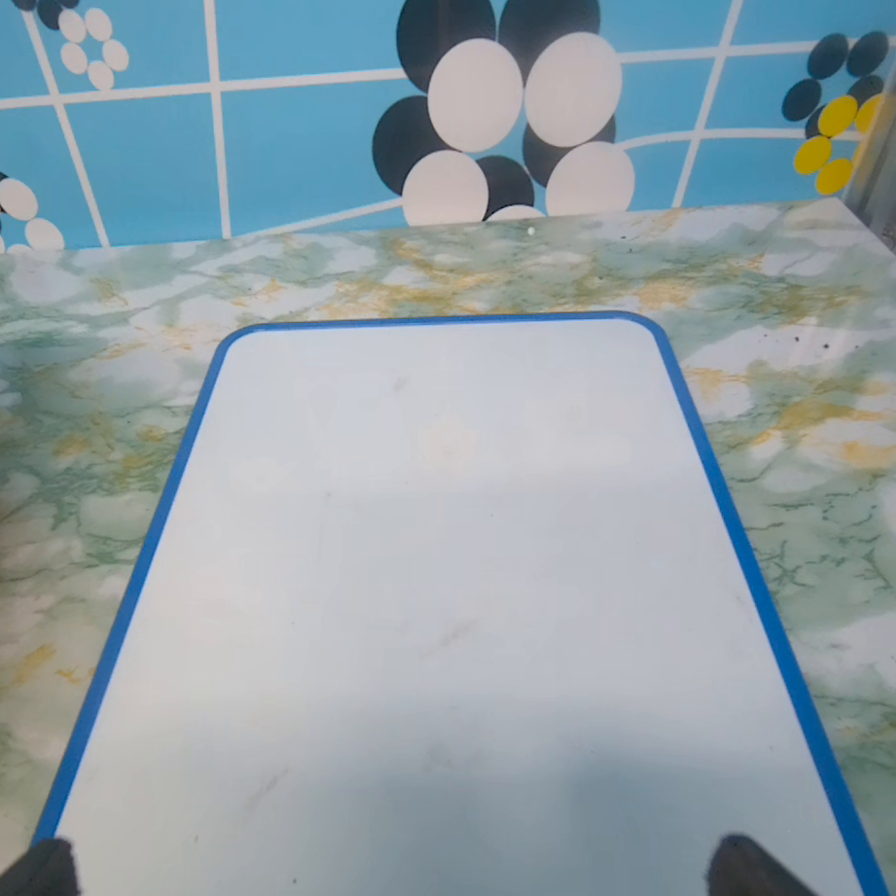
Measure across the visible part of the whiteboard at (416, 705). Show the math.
True size ~ 20.9 cm
Edge pixels: (83, 708), (810, 703)
Size in the image = sqrt((810 - 83)**2 + (708 - 703)**2) = 727 px
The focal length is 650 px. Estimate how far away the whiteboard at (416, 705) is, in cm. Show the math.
Distance from the camera = focal length * true size / size in the image = 650 * 20.9 / 727 = 18.7 cm
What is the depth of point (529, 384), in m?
0.28
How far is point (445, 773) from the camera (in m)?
0.18
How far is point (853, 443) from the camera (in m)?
0.25
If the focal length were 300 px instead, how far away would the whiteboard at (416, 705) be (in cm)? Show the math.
Distance from the camera = focal length * true size / size in the image = 300 * 20.9 / 727 = 8.6 cm
